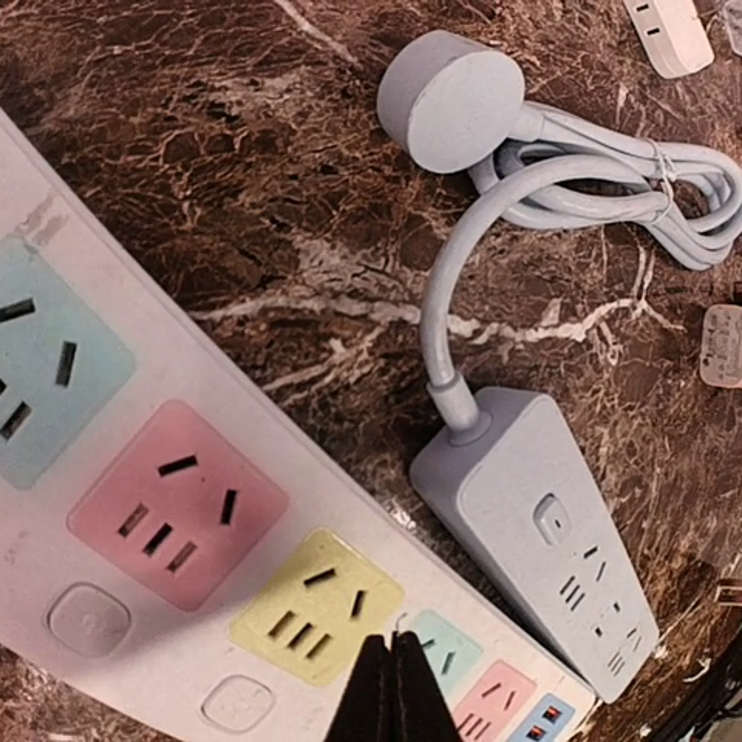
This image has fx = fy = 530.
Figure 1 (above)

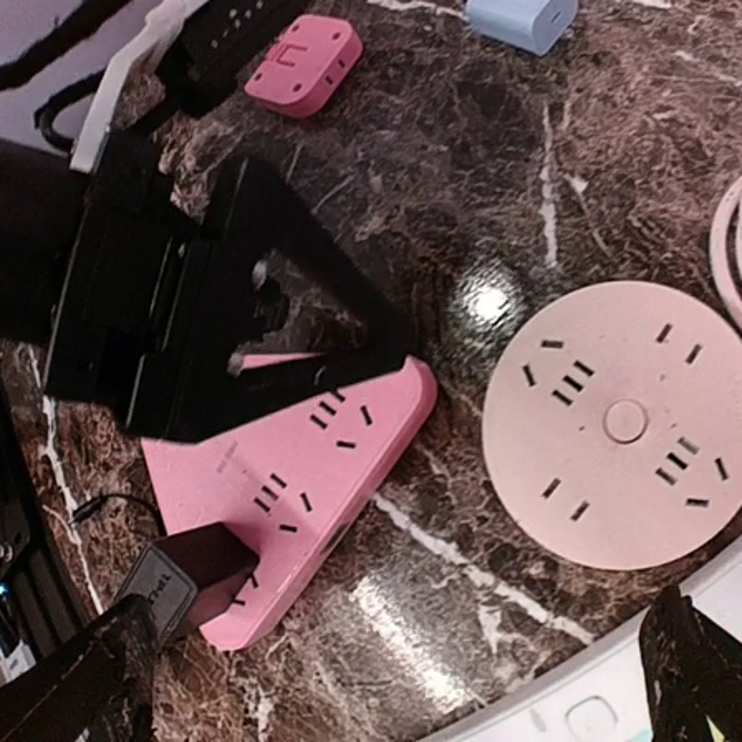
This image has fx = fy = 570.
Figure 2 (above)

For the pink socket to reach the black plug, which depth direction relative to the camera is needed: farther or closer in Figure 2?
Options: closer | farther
closer

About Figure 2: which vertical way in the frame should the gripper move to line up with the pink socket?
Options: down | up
up

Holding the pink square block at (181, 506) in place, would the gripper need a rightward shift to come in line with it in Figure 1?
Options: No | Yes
No

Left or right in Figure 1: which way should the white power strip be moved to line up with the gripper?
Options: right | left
right

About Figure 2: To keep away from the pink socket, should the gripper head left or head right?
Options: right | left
right

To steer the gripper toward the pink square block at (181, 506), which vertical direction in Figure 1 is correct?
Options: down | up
up

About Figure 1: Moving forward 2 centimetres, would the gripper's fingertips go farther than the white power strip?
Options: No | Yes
Yes

